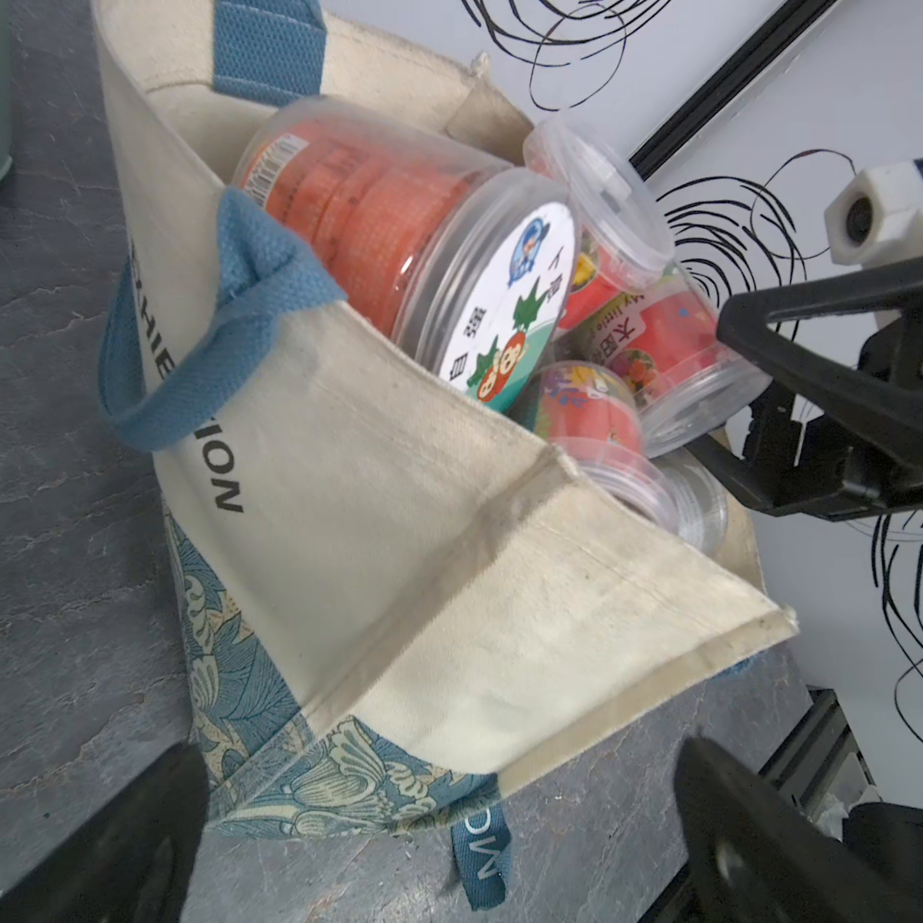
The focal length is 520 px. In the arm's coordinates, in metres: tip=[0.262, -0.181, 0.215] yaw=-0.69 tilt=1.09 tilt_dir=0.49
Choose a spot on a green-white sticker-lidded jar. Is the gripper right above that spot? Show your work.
Green-white sticker-lidded jar: pixel (502, 312)
Where the gripper would land: (172, 764)
Error right in the image ≈ 0.018 m
Error up in the image ≈ 0.107 m
Image right, in the arm's axes = (cos(yaw), sin(yaw)) = (cos(-0.69), sin(-0.69)) = (0.771, -0.637)
Image up, in the arm's axes = (-sin(yaw), cos(yaw)) = (0.637, 0.771)
Move = error right * image right + error up * image up = 0.018 * (0.771, -0.637) + 0.107 * (0.637, 0.771) = (0.082, 0.071) m
Goal = tip + move = (0.262, -0.181) + (0.082, 0.071) = (0.344, -0.110) m
Distance to move = sqrt(0.082^2 + 0.071^2) = 0.108 m
Lined up (within 0.02 m)? 0.108 >= 0.02, so no
